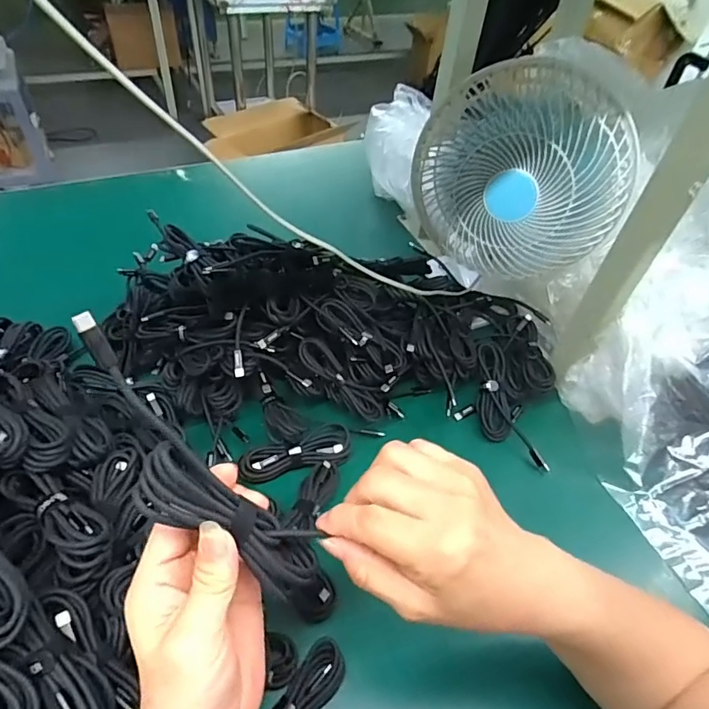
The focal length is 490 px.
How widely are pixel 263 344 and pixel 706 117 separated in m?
0.42

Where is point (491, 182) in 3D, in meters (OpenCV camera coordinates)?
(0.133, -0.166, 0.472)

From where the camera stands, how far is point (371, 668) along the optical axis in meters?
0.47

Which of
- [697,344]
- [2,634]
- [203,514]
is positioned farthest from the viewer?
[697,344]

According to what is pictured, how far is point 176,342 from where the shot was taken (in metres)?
0.51

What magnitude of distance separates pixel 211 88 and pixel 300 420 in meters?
2.58

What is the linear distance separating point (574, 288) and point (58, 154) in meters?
2.56

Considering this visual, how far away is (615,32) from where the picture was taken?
2136 millimetres

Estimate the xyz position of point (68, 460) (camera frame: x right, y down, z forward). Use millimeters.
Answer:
(-223, 83, 381)

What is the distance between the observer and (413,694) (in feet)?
1.50

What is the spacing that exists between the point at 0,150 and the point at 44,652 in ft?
7.61

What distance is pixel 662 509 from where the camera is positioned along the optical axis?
0.49m

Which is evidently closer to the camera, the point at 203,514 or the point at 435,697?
the point at 203,514

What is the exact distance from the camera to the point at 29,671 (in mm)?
292

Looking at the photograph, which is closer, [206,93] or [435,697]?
[435,697]

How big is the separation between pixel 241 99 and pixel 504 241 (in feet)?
6.49

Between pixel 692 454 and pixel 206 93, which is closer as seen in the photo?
pixel 692 454

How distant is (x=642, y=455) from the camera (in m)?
0.50

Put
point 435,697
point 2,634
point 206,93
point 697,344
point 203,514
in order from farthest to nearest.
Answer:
point 206,93, point 697,344, point 435,697, point 2,634, point 203,514

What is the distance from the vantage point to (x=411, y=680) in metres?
0.46

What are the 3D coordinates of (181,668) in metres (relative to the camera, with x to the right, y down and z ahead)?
(-0.078, 0.142, 0.220)

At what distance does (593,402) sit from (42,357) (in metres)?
0.63

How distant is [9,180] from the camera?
76.16 inches
